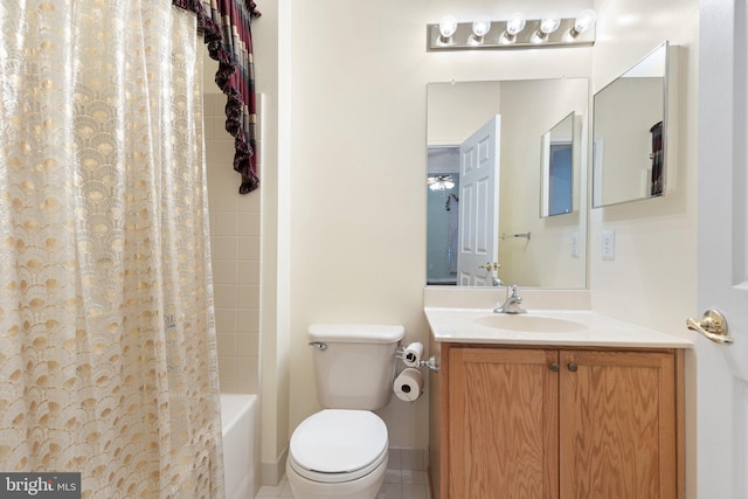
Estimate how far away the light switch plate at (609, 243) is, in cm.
154.0
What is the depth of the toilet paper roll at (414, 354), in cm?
149.9
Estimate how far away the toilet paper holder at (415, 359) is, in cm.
150.4
